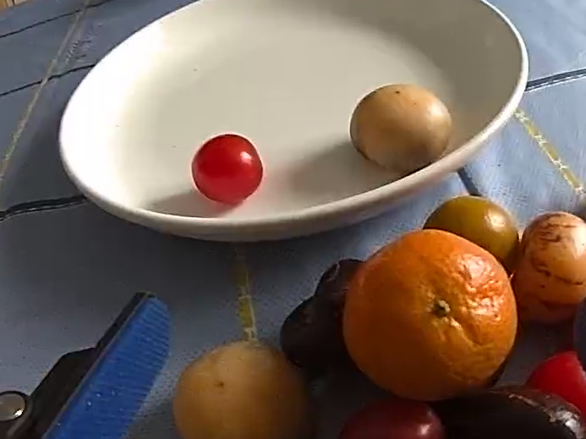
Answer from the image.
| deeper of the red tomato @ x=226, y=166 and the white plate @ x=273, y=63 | The white plate |
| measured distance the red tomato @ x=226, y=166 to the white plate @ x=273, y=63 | 138 millimeters |
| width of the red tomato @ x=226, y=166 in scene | 30 millimeters |
